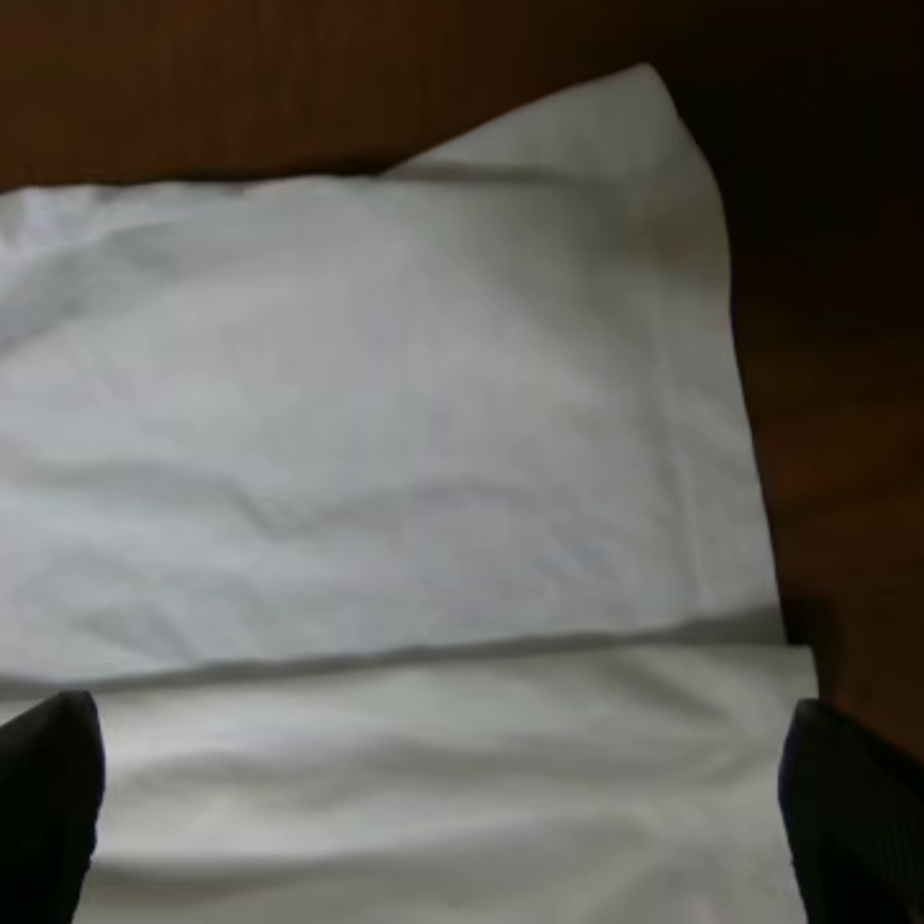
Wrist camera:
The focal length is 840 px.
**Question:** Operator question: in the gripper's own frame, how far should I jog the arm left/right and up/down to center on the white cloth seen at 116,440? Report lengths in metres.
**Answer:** 0.095 m to the left / 0.024 m down.

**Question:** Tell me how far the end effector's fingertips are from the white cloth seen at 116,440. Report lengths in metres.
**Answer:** ~0.178 m.

